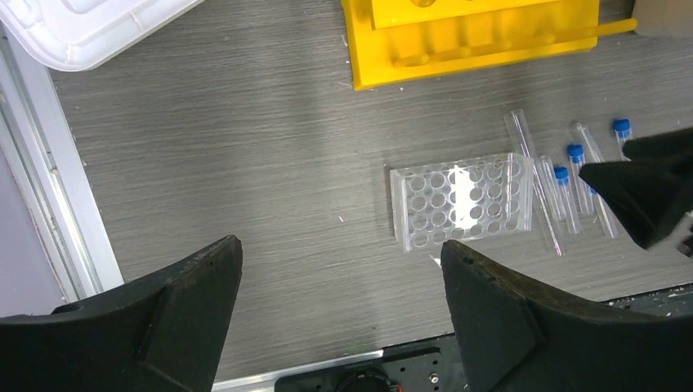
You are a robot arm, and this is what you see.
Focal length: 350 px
fingertip plane to the white bottle at (663,15): 23.9 centimetres
the white lid at (73,33) left-right offset: 20.8 centimetres left
the yellow rack at (417,38) side relative to gripper (left/right): right
depth at the yellow rack at (417,38): 30.5 centimetres
